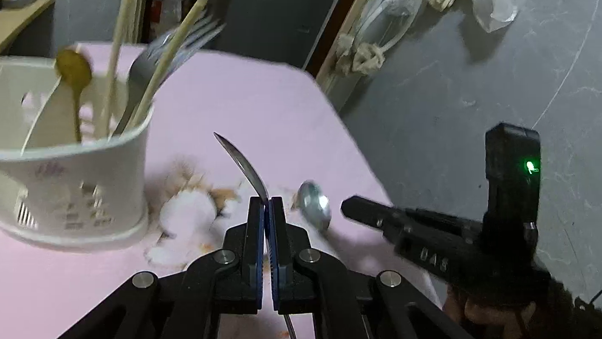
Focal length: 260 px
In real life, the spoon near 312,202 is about 5.5 centimeters long.
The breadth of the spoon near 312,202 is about 3.2 centimeters.
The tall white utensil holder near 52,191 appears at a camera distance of 10.3 centimeters.
